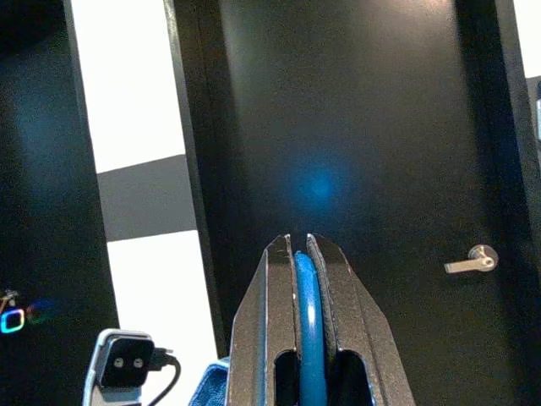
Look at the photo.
Query: From where the camera stands, is the surface at [516, 271] or the surface at [358, 78] closer?
Result: surface at [516, 271]
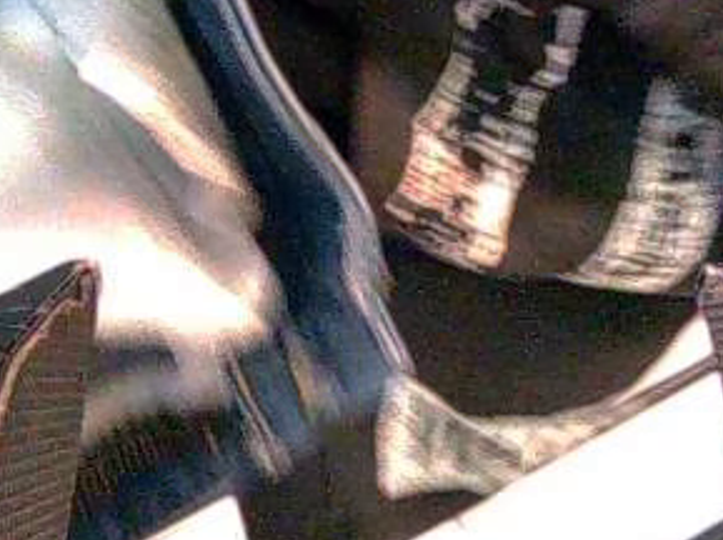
Query: From where the camera stands, is the surface at [569, 528] or the surface at [51, 501] closer?
Result: surface at [51, 501]
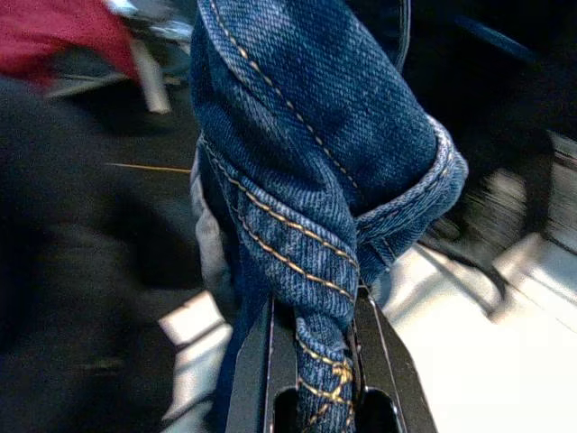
Query: From where the camera stands, is the surface at [373, 205] or the surface at [29, 62] closer?
Result: surface at [373, 205]
